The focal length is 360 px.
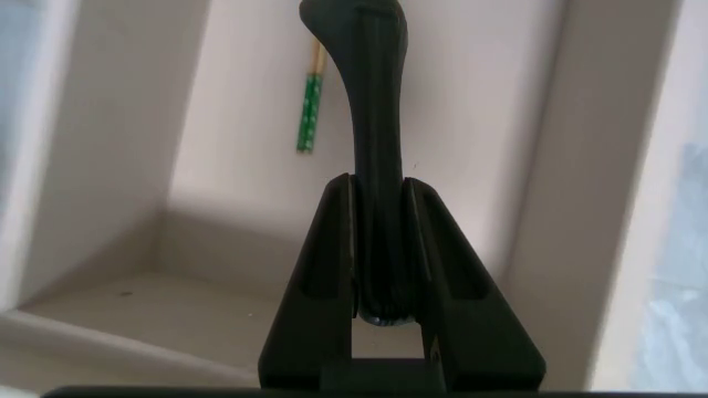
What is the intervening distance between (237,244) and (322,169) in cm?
10.1

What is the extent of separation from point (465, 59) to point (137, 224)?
1.002ft

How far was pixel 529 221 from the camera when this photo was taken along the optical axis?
0.278 metres

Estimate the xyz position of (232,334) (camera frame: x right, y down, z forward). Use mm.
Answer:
(-81, 91, 243)

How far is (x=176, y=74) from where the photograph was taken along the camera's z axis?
30.7cm

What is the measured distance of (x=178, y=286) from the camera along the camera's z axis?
0.304 m

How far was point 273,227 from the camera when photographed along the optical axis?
312 millimetres

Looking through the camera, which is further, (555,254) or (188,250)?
(188,250)

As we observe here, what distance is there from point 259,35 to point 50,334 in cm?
26.0

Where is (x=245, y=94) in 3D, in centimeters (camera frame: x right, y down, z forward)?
(-9.2, -9.0, 31.1)

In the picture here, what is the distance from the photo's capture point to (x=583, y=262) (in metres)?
0.196

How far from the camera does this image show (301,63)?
0.306 metres

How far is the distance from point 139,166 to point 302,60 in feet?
0.519

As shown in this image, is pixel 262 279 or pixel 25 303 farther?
pixel 262 279

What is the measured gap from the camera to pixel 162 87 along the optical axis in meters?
0.296

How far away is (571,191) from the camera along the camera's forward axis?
8.97 inches
